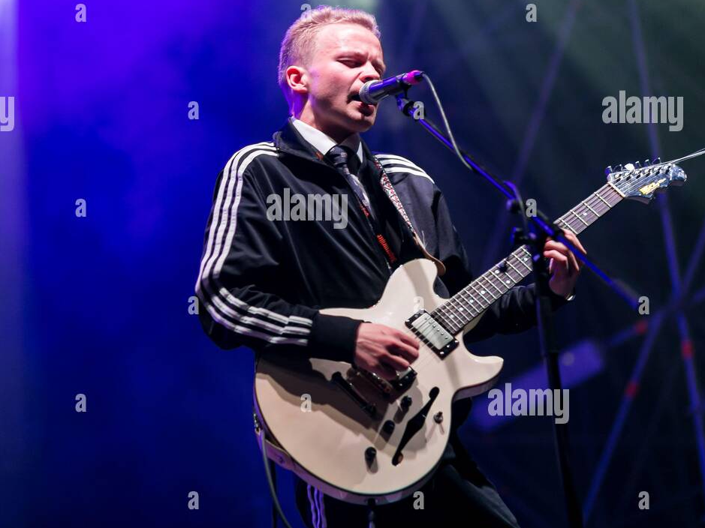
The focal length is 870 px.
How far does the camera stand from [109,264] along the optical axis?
4.15m

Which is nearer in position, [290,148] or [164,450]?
[290,148]

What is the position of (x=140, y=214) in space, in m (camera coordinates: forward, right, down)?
(4.16, -1.03, -0.24)

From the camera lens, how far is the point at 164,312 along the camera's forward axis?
4.17m

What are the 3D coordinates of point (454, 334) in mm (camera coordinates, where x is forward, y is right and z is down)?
(2867, 333, 229)

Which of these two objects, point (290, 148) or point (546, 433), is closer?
point (290, 148)

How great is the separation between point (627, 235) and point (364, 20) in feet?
5.92

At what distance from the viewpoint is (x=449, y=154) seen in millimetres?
4387

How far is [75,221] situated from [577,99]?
256 centimetres

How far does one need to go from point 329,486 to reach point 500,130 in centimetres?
235

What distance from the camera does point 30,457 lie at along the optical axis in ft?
13.1

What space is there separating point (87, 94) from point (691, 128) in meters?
3.00

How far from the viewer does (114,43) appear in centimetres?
417

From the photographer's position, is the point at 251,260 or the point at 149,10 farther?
the point at 149,10

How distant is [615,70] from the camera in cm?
440

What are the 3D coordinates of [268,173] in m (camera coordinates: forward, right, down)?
(3.01, -0.29, -0.32)

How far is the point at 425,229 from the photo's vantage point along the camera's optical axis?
10.5 ft

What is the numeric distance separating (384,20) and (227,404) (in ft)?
6.70

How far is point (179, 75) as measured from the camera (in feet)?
13.8

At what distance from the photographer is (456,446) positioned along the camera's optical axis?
2866 millimetres

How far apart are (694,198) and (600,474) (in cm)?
144
